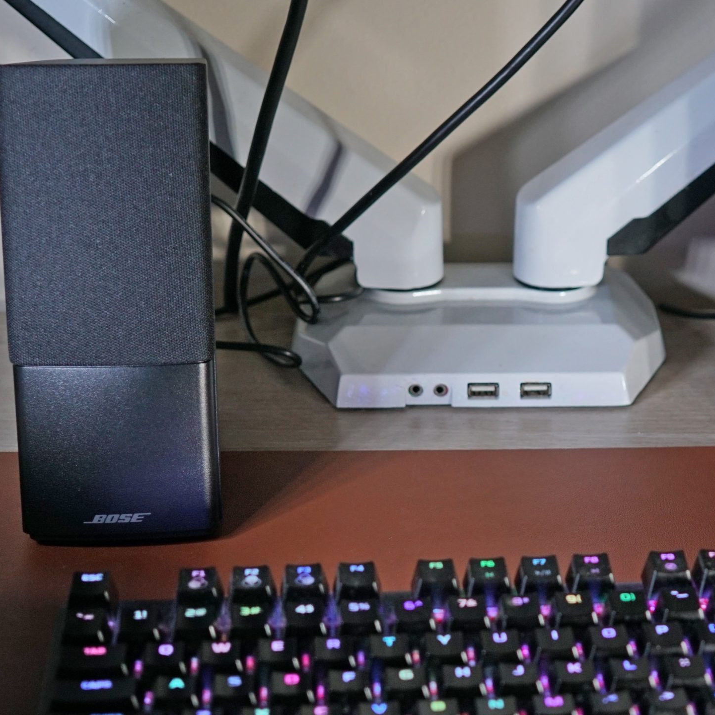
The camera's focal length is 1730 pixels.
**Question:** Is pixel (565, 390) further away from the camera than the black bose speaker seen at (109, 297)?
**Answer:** yes

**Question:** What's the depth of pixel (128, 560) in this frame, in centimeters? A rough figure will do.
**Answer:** about 70 centimeters

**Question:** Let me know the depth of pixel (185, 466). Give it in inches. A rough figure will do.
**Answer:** about 28 inches

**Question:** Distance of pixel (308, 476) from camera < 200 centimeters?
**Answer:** yes

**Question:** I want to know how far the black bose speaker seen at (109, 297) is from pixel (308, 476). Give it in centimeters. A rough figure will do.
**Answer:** about 14 centimeters

